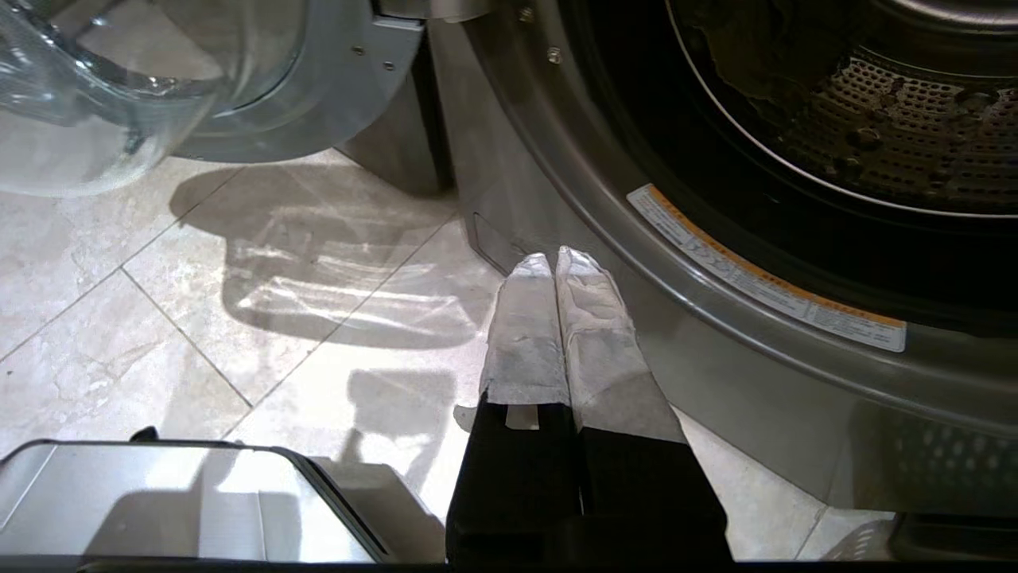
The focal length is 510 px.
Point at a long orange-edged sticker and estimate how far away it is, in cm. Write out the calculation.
Position in the image: (763, 287)
Edges: (628, 201), (903, 350)
Size in the image = √((903 - 628)² + (350 - 201)²) = 313 px
Real size ≈ 24.6 cm
Depth = focal length · real size / size in the image = 510 · 24.6 / 313 = 40.1 cm
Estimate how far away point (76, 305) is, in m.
0.785
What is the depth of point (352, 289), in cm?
79.7
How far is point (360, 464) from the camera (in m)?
0.695
